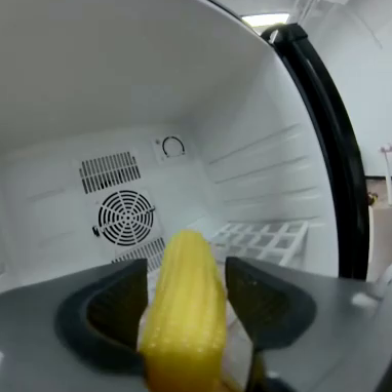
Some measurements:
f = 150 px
Is the fan vent located at (126,218)'s width bigger than 60 millimetres? (Y/N) -> Y
How far back from the lens is the fan vent located at (126,218)? Use millimeters. No need to be exact. Number only. -> 225
